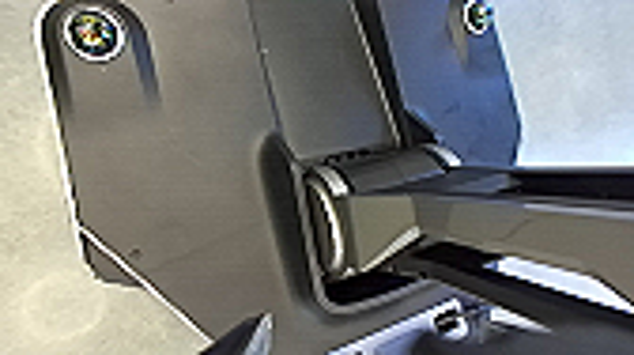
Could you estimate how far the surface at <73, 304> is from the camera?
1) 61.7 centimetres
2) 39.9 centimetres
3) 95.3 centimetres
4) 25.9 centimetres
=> 1
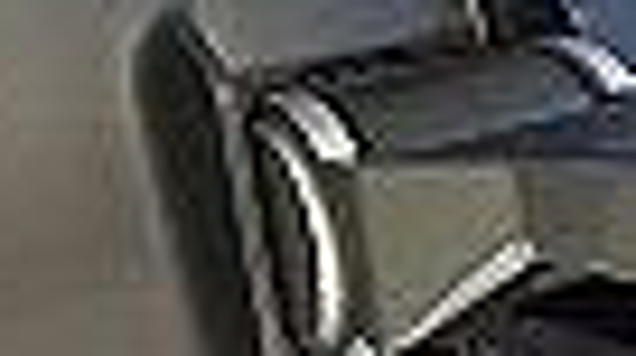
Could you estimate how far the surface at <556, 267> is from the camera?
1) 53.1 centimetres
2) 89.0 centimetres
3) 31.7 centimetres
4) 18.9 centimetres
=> 3
